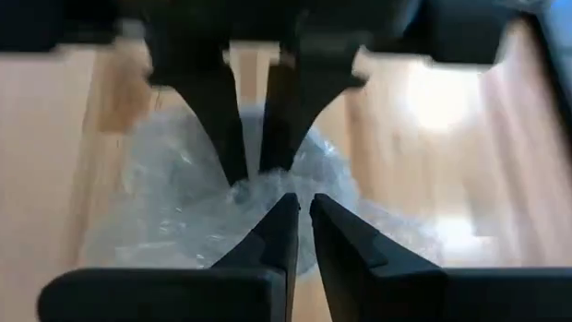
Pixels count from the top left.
pixel x=318, y=304 z distance from camera: 218 mm.
pixel x=430, y=77 z distance from camera: 310 mm.
pixel x=312, y=91 z distance from camera: 98 mm.
pixel x=184, y=89 z distance from camera: 93 mm.
